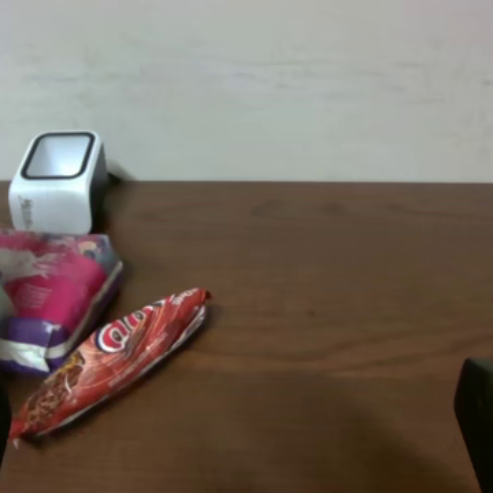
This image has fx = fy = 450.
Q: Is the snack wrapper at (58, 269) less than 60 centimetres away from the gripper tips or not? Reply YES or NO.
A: YES
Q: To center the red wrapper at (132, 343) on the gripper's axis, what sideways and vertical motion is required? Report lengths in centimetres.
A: left 6.3 centimetres, down 11.5 centimetres
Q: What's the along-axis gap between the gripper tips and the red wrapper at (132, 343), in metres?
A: 0.175 metres
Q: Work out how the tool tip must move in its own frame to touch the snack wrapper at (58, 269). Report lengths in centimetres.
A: left 12.5 centimetres, down 8.3 centimetres, forward 22.1 centimetres
